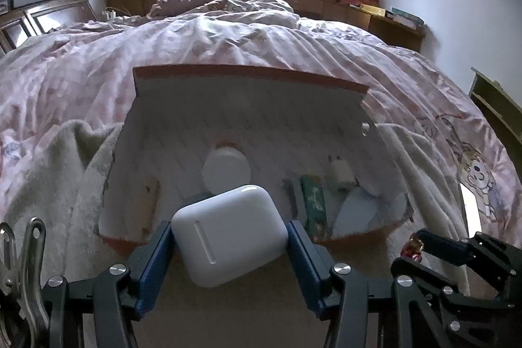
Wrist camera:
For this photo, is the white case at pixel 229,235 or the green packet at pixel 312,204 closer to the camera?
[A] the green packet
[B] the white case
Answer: B
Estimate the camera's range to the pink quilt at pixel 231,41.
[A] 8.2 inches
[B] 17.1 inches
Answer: B
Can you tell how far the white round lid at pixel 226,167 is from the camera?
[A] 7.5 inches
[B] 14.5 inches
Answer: A
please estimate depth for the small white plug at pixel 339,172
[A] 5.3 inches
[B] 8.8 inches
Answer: B
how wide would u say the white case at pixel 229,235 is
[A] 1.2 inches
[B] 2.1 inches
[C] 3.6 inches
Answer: B
